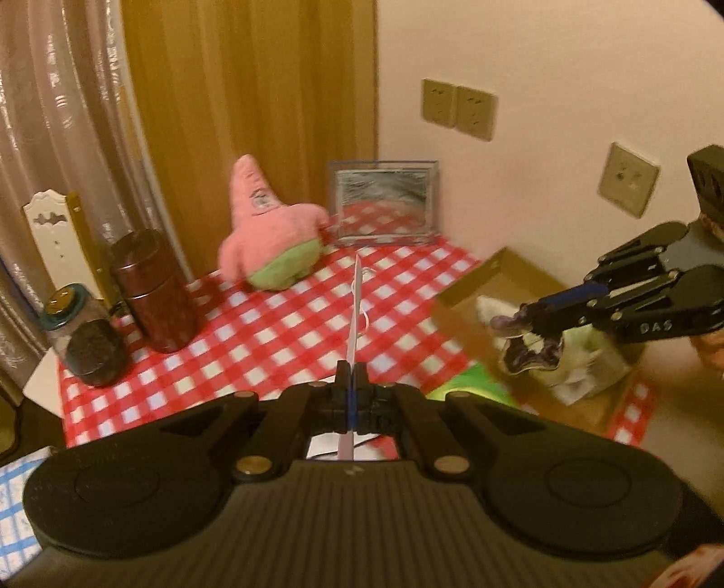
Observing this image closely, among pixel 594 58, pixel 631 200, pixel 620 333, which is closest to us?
pixel 620 333

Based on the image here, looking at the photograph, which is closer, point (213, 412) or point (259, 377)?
point (213, 412)

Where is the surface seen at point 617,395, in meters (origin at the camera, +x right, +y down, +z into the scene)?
(0.405, 0.166, 0.378)

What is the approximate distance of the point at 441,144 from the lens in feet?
2.05

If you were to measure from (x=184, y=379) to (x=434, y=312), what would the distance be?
1.355ft

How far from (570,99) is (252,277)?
602mm

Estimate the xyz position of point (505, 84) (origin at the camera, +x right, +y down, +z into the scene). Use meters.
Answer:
(0.253, -0.338, 0.445)

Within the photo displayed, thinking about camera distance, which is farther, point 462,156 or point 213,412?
point 462,156

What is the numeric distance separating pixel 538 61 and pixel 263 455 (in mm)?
581

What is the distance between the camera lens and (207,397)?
45.3 cm

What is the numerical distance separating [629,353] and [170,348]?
0.79m

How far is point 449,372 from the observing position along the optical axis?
480mm

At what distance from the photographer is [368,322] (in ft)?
1.83

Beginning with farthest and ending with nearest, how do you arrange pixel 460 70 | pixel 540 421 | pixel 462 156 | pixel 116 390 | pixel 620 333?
pixel 462 156 → pixel 460 70 → pixel 116 390 → pixel 620 333 → pixel 540 421

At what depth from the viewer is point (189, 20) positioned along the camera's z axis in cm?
36.2

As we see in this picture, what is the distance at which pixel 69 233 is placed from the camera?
0.72 meters

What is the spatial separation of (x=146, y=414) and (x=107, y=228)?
3.458 ft

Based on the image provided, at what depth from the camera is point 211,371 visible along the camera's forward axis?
49.0cm

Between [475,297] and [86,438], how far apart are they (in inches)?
28.07

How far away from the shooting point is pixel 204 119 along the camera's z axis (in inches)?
19.27

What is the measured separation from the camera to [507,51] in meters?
0.41

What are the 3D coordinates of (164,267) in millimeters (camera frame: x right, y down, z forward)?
(-285, -29, 454)

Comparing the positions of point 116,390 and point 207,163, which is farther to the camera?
point 207,163
